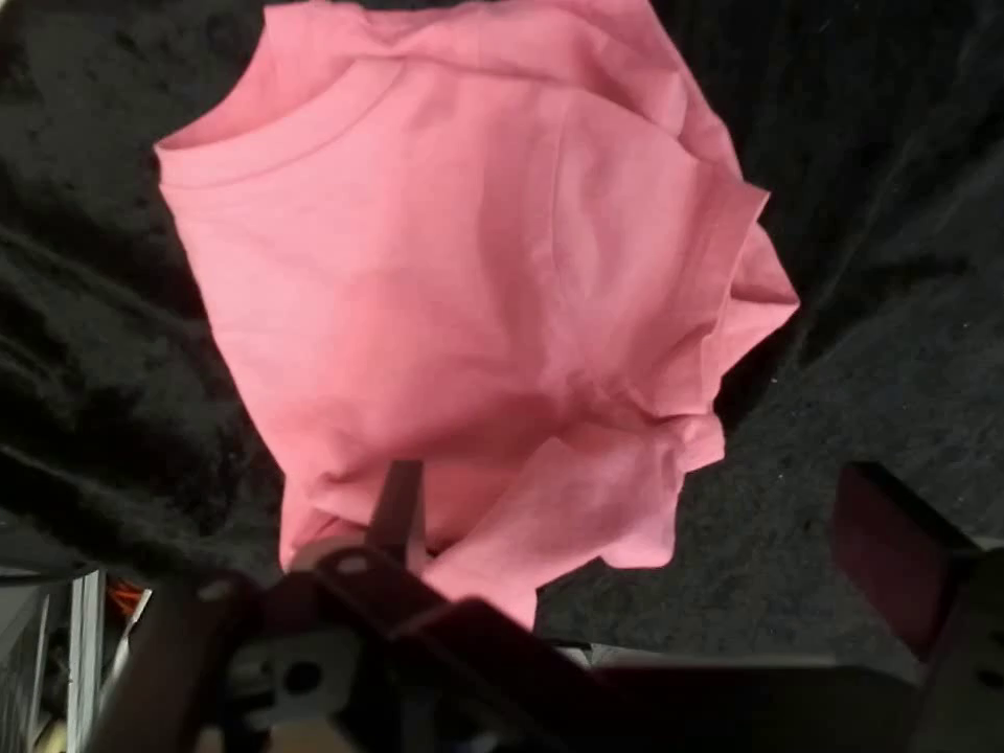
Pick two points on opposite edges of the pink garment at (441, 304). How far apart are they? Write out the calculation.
Physical span ≈ 18.7 cm
Edge pixels: (230, 372), (766, 201)
Span in the image = √((766 − 230)² + (372 − 201)²) = 563 px
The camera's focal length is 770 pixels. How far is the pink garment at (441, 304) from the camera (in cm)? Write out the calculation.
Distance = focal length × physical span ÷ span in the image = 770 × 18.7 ÷ 563 = 25.6 cm
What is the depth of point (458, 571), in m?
0.208
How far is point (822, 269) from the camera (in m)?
0.282
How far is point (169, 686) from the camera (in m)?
0.088
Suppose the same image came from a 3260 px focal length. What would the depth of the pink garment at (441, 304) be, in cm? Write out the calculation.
Distance = focal length × physical span ÷ span in the image = 3260 × 18.7 ÷ 563 = 108.3 cm
